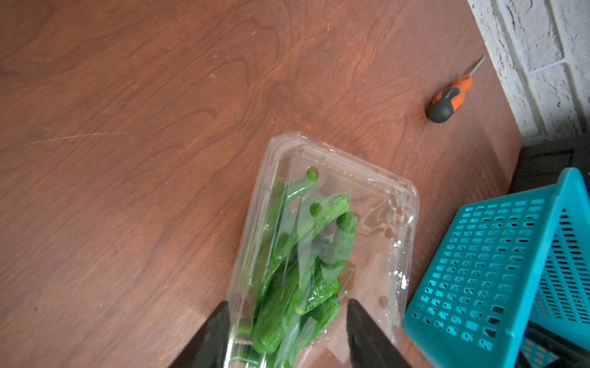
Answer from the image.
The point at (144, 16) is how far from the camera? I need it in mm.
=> 146 mm
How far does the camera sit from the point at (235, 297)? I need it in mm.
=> 159 mm
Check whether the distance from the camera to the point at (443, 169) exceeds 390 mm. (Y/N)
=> N
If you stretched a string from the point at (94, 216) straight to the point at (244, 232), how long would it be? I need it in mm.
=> 98 mm
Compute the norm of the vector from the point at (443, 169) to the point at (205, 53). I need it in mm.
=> 318 mm
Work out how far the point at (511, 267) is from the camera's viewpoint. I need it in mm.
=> 189 mm
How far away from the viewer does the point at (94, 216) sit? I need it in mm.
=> 133 mm
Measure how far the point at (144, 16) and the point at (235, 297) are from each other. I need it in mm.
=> 204 mm
